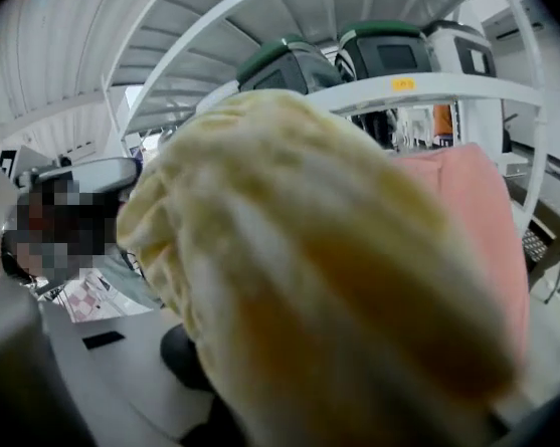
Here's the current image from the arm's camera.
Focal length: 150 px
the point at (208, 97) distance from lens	50.5 centimeters
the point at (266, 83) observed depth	36.6 centimeters
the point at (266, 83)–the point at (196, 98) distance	76.1 centimeters
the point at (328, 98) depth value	28.7 centimeters
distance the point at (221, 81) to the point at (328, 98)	85.2 centimeters
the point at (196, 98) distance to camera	75.5 centimeters
